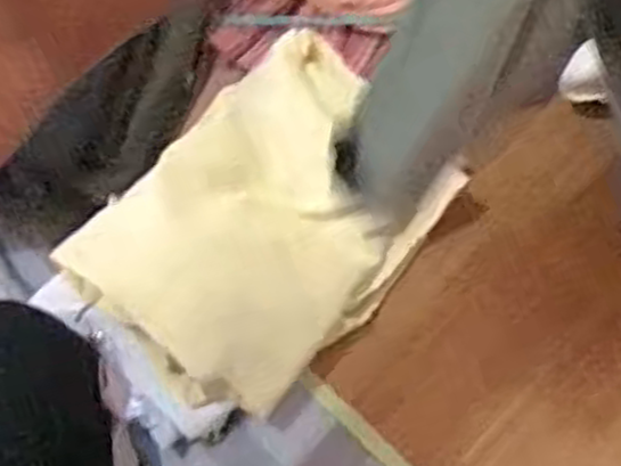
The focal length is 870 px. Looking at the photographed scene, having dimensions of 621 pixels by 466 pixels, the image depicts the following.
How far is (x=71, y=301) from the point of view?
61.5cm

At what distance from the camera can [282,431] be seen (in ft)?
1.961

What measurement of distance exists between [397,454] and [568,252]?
0.646 ft

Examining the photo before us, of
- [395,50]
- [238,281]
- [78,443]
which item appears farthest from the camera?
[238,281]

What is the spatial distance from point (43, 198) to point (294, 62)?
0.703ft

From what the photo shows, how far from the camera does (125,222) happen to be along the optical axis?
0.621m

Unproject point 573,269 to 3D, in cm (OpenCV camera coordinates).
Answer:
(19.5, 2.7, 63.7)

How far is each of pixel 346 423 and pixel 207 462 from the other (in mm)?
99

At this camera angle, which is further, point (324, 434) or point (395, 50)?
point (324, 434)

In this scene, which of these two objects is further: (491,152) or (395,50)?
(491,152)

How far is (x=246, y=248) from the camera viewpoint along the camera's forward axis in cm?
62.9

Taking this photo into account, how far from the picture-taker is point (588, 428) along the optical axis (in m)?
0.584

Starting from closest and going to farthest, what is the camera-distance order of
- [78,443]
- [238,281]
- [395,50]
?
[395,50], [78,443], [238,281]

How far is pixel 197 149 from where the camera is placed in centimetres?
65.4

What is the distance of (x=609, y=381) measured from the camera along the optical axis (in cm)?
59.6

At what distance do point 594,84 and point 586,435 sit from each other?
25.9cm

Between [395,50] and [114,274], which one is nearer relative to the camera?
[395,50]

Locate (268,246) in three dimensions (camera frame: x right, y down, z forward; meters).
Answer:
(-0.030, 0.010, 0.631)

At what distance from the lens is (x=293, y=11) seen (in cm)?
73.6

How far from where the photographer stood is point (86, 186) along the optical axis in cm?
66.9

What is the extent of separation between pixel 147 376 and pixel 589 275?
32.5cm

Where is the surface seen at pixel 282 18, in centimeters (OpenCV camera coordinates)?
(-2.3, -17.4, 71.8)

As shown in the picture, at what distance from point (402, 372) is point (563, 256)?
14.9cm
